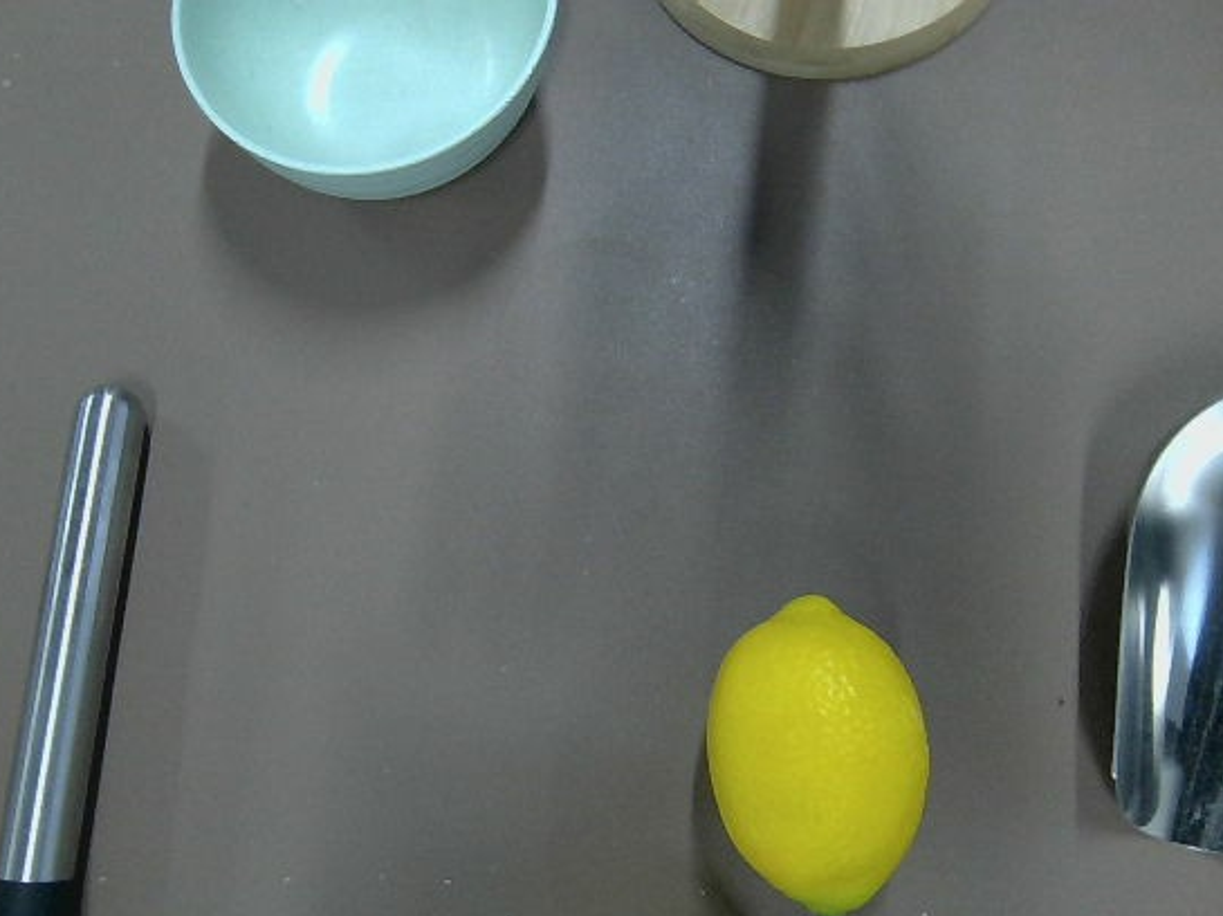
Camera's view: is rightward or leftward the way to push the lemon @ (817,750) so it ends up touching the scoop @ (1185,701)?
[1] rightward
[2] leftward
1
The scoop @ (1185,701) would vanish from the frame earliest under a pan in which direction, right or left?
[1] right
[2] left
2
